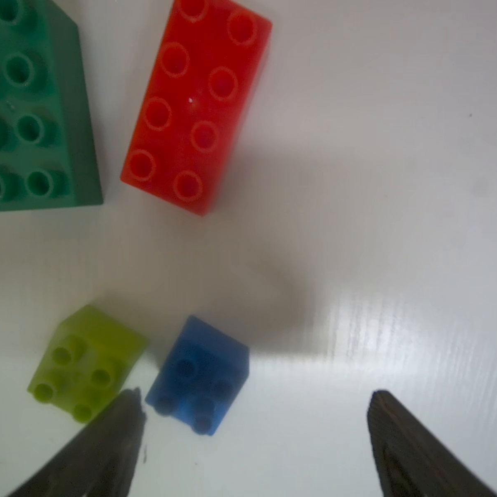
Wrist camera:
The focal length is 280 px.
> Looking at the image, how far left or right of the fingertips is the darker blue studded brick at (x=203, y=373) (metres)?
left by 0.020 m
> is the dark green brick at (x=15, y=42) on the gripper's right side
no
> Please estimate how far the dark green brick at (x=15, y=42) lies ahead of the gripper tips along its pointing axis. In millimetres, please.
47 mm
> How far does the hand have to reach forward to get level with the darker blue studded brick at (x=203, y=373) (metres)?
0.013 m
